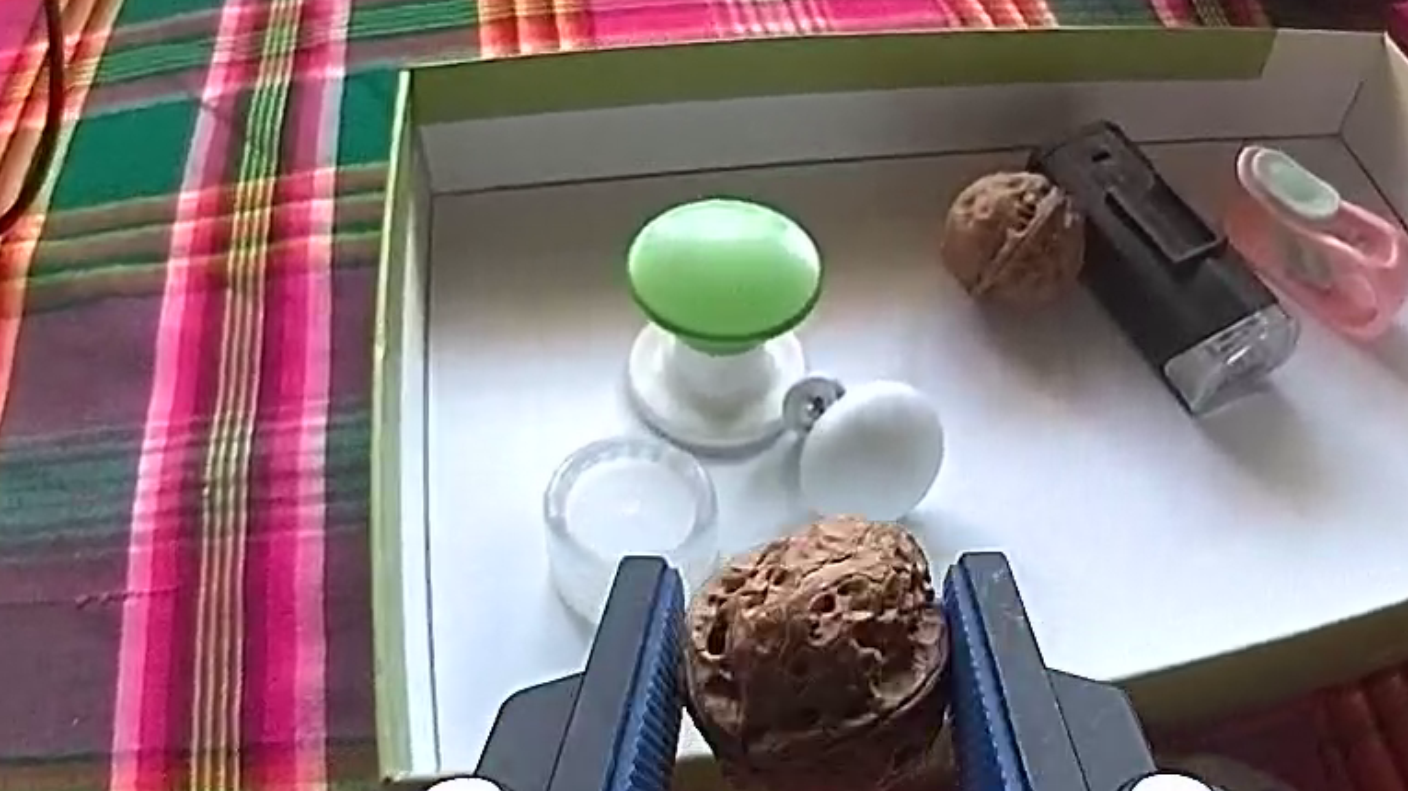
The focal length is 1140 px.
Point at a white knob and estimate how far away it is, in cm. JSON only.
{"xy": [877, 444], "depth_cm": 18.1}
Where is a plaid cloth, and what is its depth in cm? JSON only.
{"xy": [74, 521], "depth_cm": 17.7}
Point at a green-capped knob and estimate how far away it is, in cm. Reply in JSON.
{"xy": [722, 271], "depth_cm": 19.0}
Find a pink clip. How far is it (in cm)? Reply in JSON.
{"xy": [1316, 238], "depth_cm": 23.0}
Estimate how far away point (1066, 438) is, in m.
0.211
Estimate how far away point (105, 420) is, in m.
0.193
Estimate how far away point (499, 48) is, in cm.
27.9
